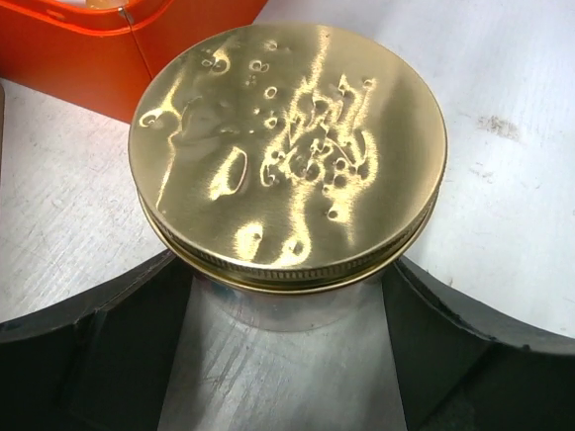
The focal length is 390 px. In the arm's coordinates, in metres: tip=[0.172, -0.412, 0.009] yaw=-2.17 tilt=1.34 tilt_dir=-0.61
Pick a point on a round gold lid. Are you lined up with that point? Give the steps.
Round gold lid: at (288, 140)
Where the gripper would land if lowered straight down: (285, 258)
Error right in the picture ≈ 0.002 m
Error up in the picture ≈ 0.008 m
Picture right, in the arm's axes = (cos(yaw), sin(yaw)) = (cos(-2.17), sin(-2.17)) = (-0.564, -0.826)
Picture up, in the arm's axes = (-sin(yaw), cos(yaw)) = (0.826, -0.564)
Move = error right × picture right + error up × picture up = 0.002 × (-0.564, -0.826) + 0.008 × (0.826, -0.564) = (0.005, -0.006) m
New position = tip + move = (0.172, -0.412) + (0.005, -0.006) = (0.177, -0.418) m
Length of the move = √(0.005² + (-0.006)²) = 0.008 m
Lined up (within 0.02 m)? 0.008 < 0.02, so yes
